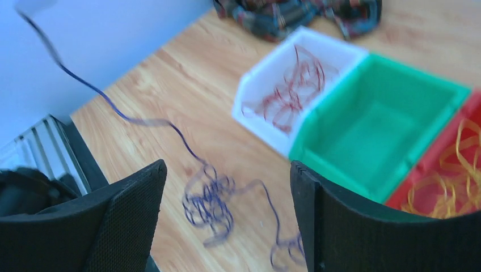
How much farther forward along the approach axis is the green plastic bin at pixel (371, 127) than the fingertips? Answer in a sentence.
The remaining forward travel before the fingers are even with the green plastic bin at pixel (371, 127) is 6.2 inches.
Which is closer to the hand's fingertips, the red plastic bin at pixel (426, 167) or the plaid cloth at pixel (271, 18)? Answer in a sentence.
Checking the red plastic bin at pixel (426, 167) against the plaid cloth, the one nearer my gripper is the red plastic bin.
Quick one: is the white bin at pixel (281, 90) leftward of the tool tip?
no
